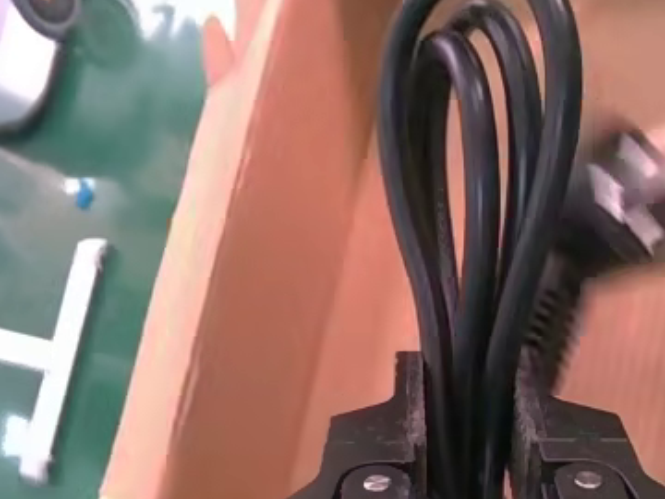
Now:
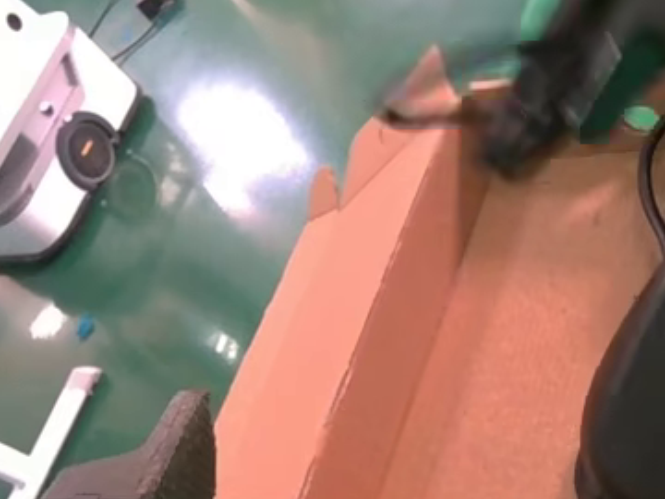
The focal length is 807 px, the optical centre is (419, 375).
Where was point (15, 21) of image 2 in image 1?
out of view
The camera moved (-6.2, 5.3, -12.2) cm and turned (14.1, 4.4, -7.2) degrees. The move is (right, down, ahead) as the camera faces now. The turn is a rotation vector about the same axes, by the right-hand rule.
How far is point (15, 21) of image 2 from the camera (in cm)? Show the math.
In image 1: out of view, so can't triangulate
Depth by eye ≈ 205.0 cm
